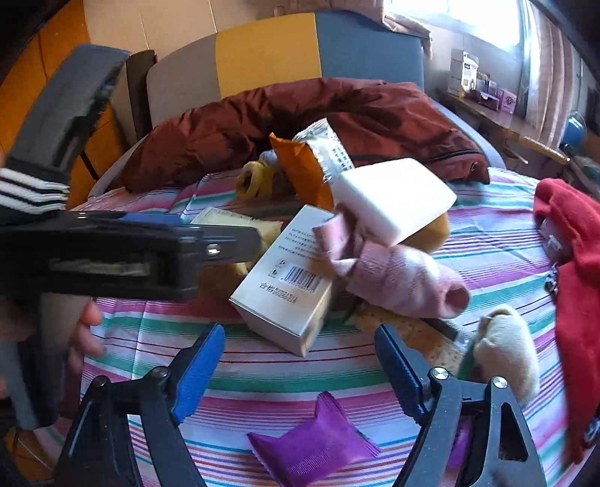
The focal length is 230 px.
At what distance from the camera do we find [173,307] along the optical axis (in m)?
0.190

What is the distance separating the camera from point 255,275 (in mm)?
142

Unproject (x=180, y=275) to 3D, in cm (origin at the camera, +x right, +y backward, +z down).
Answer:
(-4.2, -7.5, 0.5)

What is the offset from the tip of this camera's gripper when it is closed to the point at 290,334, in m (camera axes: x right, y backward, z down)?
(-0.006, 0.007, 0.003)

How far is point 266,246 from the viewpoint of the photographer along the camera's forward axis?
0.156 metres

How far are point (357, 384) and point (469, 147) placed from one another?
12.81 inches

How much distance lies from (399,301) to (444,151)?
0.252m

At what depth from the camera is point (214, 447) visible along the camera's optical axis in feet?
0.379

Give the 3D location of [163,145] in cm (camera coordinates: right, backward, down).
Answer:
(-19.2, -25.6, -16.6)

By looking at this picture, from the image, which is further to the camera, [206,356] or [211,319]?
[211,319]

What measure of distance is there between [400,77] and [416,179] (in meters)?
0.752

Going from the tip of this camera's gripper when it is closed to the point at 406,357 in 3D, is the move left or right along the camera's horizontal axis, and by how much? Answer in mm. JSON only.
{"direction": "right", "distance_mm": 43}

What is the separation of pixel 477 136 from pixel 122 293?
28.04 inches

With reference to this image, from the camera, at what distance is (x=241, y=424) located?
0.127m

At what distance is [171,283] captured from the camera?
73mm

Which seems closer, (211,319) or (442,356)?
(442,356)

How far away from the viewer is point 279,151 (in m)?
0.215

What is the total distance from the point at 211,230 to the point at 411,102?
31.0cm

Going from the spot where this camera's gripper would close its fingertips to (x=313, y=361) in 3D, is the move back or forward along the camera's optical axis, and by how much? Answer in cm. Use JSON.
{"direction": "forward", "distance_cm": 2.5}

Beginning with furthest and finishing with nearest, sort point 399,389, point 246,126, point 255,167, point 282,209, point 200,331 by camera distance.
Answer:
point 246,126, point 282,209, point 255,167, point 200,331, point 399,389

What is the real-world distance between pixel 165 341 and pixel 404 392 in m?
0.186

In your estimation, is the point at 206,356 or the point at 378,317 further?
the point at 378,317

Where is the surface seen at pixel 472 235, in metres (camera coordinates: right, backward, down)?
(0.197, -0.207, -0.031)

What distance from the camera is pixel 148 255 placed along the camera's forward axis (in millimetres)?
68

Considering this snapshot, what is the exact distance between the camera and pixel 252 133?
0.297 meters

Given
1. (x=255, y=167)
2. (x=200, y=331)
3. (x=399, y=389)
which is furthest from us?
(x=255, y=167)

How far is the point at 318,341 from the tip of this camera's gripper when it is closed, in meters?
0.044
